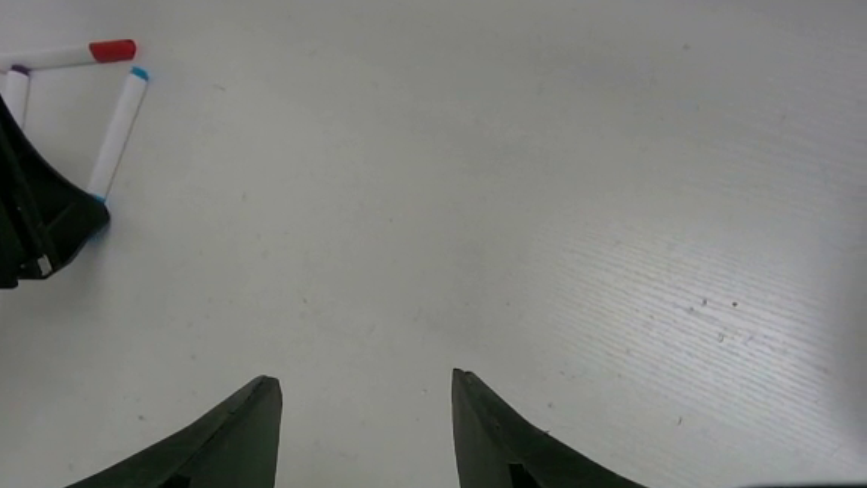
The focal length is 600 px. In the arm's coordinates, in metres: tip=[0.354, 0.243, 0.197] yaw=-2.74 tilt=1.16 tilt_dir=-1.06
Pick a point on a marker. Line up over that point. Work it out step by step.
Marker: at (100, 52)
Spot straight below the gripper: (462, 431)
Gap right in the image: about -0.234 m
Gap up in the image: about 0.262 m
Image right, in the arm's axes = (cos(yaw), sin(yaw)) = (cos(-2.74), sin(-2.74)) = (-0.920, -0.391)
Image up, in the arm's axes = (-sin(yaw), cos(yaw)) = (0.391, -0.920)
Move = gap right * image right + gap up * image up = -0.234 * (-0.920, -0.391) + 0.262 * (0.391, -0.920) = (0.318, -0.150) m
Goal = tip + move = (0.354, 0.243) + (0.318, -0.150) = (0.672, 0.093) m
Distance to move = sqrt(0.318^2 + (-0.150)^2) = 0.352 m
Lined up to begin with (within 0.02 m)? 0.352 >= 0.02, so no
